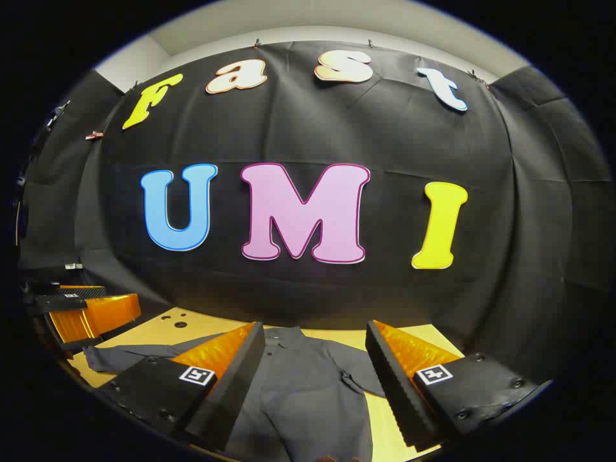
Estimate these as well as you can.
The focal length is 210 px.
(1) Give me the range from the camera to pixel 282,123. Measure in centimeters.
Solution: 55.4 cm.
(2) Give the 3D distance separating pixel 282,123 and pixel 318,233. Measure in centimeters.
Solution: 40.3 cm.
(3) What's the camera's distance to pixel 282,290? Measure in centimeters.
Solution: 64.2 cm.
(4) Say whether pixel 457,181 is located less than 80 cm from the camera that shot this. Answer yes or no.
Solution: Yes.
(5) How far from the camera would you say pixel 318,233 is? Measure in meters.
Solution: 0.599 m.
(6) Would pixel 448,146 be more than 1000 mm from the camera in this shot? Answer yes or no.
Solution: No.
